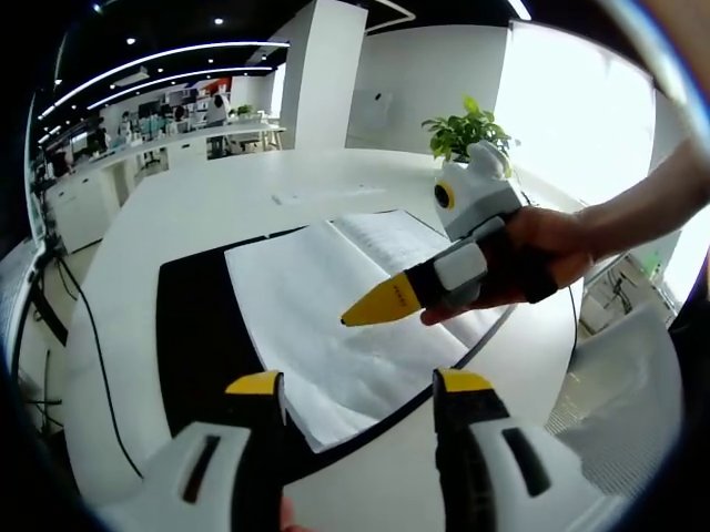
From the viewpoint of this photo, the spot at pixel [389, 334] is 23.5 cm away.
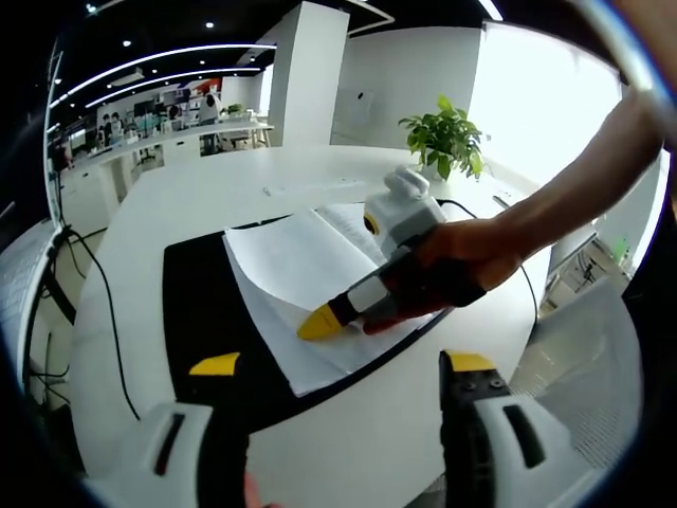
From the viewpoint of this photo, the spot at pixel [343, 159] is 89.4 cm away.
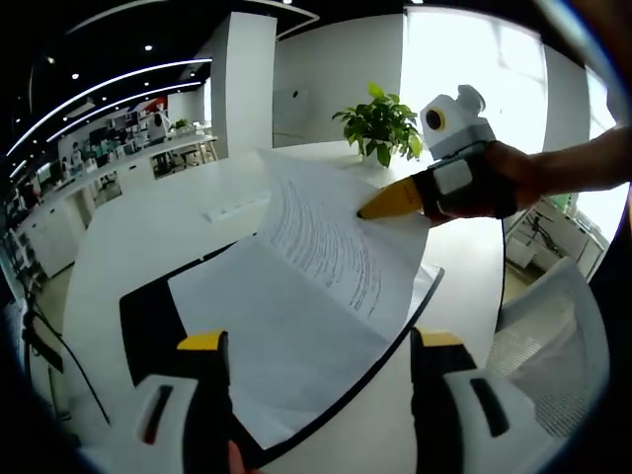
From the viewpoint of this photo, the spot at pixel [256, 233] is 39.5 cm away.
